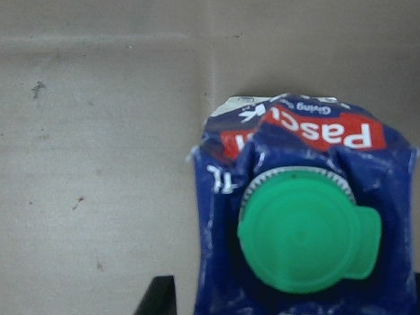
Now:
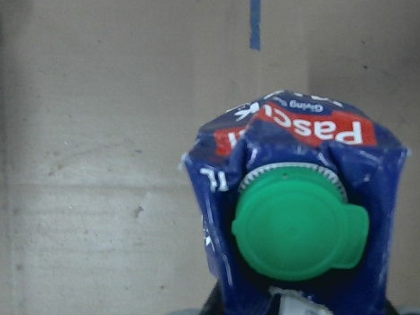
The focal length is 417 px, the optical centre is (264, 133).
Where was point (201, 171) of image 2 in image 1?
moved
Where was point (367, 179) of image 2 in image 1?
moved
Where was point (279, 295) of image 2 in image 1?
moved
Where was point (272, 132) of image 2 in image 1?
moved
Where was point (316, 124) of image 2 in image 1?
moved
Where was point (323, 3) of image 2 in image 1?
out of view
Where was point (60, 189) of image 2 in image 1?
out of view
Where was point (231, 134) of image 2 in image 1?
moved
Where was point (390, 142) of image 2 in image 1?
on the gripper
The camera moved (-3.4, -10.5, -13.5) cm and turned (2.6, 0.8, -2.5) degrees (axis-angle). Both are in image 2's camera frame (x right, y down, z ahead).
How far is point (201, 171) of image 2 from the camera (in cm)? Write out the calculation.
Match in image 1: it moved, so can't triangulate
Estimated depth ≈ 11.2 cm
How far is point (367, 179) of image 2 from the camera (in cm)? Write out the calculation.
Match in image 1: it moved, so can't triangulate
Estimated depth ≈ 11.5 cm
